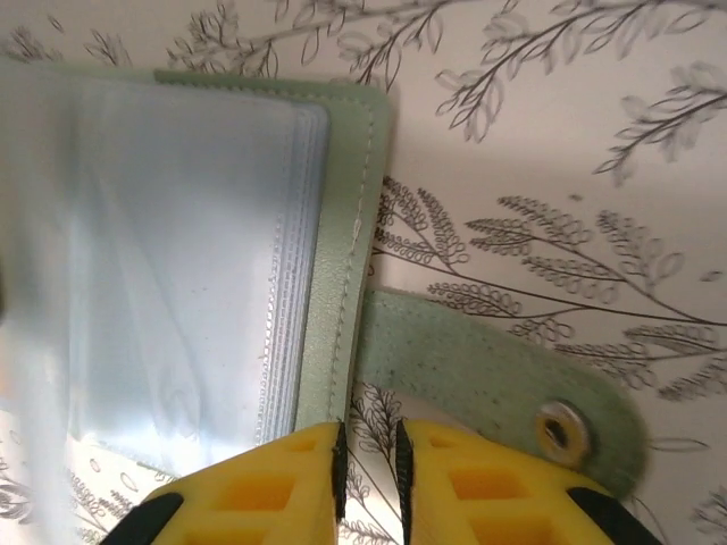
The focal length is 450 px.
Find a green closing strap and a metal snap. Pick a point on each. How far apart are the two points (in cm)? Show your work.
Green closing strap: pixel (491, 379), depth ≈ 9.2 cm
Metal snap: pixel (561, 430), depth ≈ 9.0 cm
Offset in the image plane ≈ 1.7 cm
Depth offset = 9.2 - 9.0 = 0.2 cm
Total distance = √(offset in the image plane² + depth offset²) = √(1.7² + 0.2²) = 1.7 cm
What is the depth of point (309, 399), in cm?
10.2
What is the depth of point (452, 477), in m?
0.070
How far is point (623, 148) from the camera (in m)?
0.080
